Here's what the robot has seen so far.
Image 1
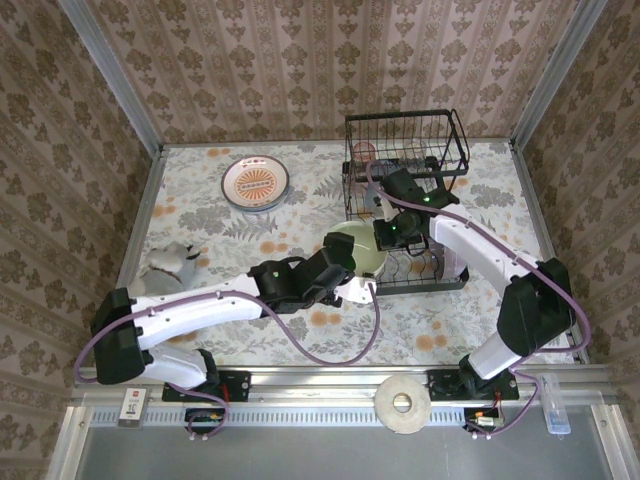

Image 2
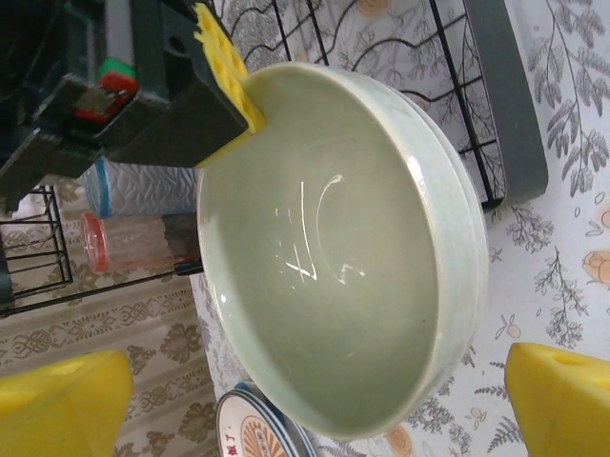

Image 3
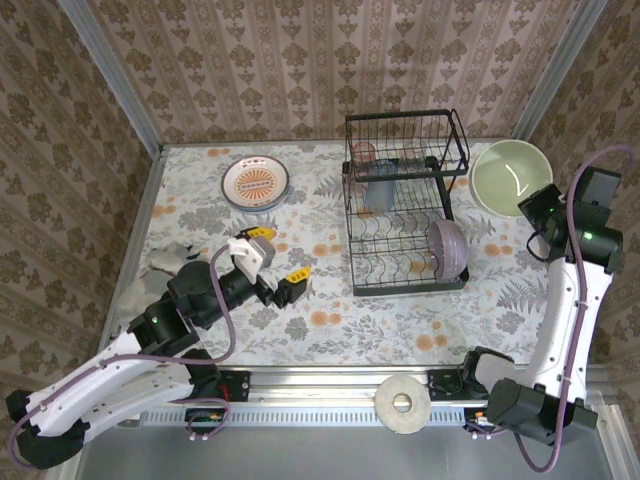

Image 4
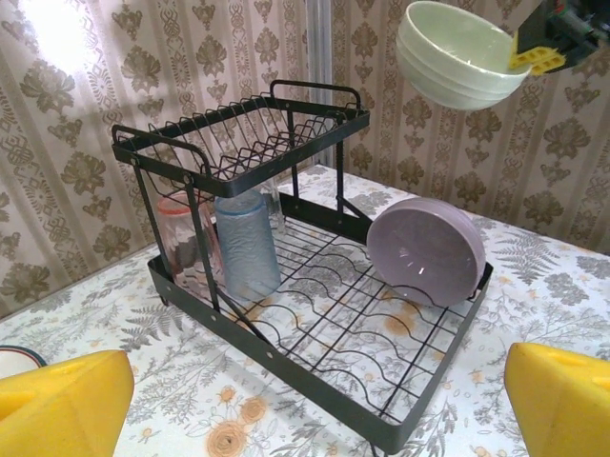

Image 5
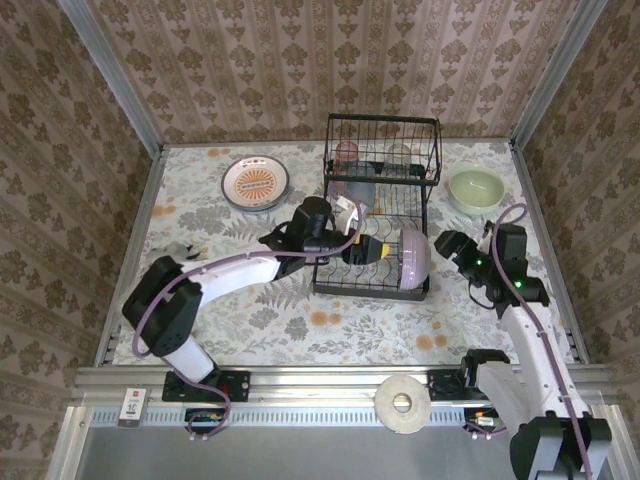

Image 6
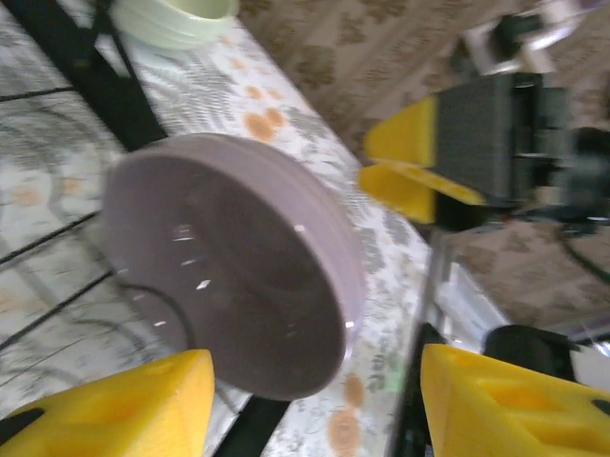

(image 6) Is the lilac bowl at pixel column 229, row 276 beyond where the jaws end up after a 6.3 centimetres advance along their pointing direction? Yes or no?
yes
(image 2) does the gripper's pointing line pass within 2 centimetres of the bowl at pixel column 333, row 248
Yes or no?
no
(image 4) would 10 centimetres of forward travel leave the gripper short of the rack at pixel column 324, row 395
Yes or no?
yes
